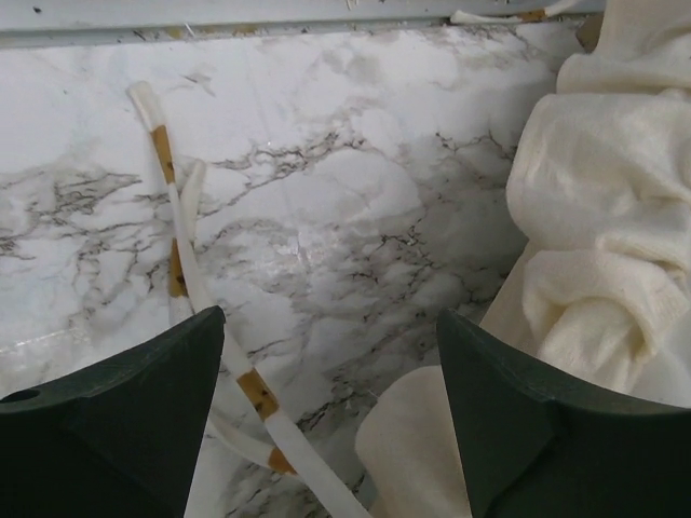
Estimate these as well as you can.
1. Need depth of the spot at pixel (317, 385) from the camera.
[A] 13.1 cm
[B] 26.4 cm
B
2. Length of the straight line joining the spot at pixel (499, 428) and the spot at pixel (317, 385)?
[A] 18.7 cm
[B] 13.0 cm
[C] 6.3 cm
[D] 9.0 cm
A
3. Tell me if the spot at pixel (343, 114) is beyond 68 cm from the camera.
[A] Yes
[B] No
B
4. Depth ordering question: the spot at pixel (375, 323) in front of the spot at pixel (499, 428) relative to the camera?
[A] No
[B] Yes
A
